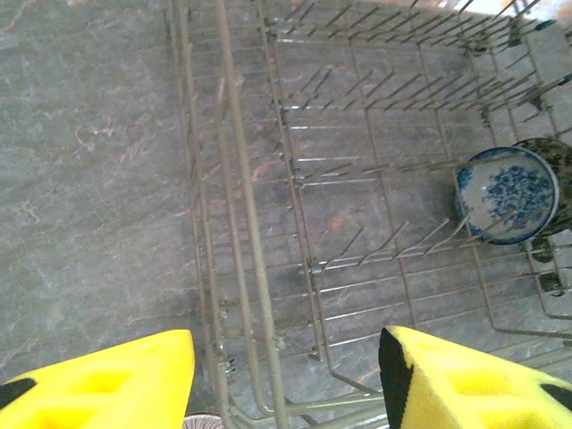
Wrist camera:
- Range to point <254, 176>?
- 41.0 cm.
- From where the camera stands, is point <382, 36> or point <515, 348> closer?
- Point <515, 348>.
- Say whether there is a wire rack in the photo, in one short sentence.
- Yes, there is a metal wire rack in the photo.
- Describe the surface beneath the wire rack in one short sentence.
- The rack is on a grey surface with a reddish, marble-like pattern.
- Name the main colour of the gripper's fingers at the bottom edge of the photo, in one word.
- Yellow
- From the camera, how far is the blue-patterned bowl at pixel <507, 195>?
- 44.7 cm.
